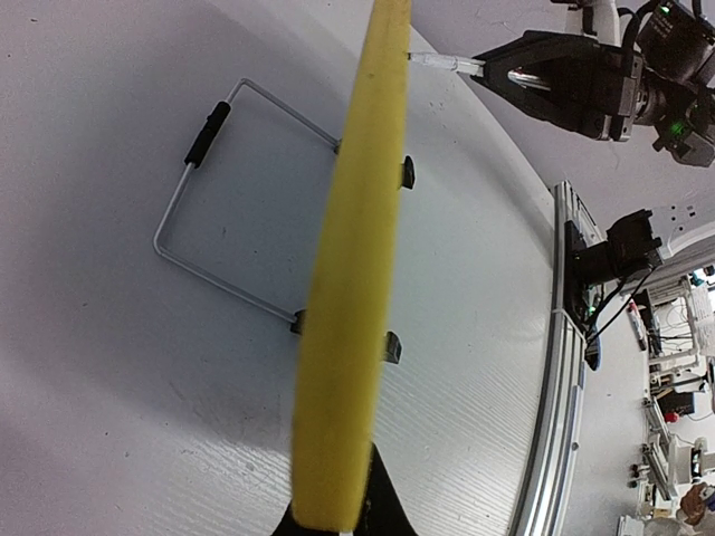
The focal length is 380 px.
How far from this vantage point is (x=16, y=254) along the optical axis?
14.6cm

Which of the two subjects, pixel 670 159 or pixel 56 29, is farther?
pixel 670 159

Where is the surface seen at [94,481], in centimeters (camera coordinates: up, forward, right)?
(-10.8, 13.6, -12.4)

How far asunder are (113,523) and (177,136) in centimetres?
23.2

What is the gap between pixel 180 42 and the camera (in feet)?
0.82

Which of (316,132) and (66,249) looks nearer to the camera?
(66,249)

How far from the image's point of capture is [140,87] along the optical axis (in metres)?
0.22

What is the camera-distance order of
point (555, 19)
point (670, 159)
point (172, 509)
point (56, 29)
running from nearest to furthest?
point (172, 509), point (56, 29), point (555, 19), point (670, 159)

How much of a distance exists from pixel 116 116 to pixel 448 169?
13.27 inches

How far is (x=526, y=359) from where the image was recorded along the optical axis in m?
0.39

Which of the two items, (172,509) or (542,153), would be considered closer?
(172,509)

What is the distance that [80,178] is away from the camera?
179 millimetres

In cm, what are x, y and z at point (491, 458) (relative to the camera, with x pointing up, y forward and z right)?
(-18.4, 30.5, 13.3)

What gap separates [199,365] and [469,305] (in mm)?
257

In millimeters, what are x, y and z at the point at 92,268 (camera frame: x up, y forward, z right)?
(-4, 171, -136)

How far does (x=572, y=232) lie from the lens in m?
0.56

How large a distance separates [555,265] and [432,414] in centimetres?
37.1

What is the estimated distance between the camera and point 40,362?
0.14m

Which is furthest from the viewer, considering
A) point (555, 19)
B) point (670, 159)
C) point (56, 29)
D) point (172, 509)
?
point (670, 159)

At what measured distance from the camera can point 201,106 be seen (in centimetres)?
24.4

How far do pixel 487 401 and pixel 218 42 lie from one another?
1.315ft

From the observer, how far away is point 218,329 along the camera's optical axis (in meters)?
0.20

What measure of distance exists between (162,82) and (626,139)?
12.90 inches
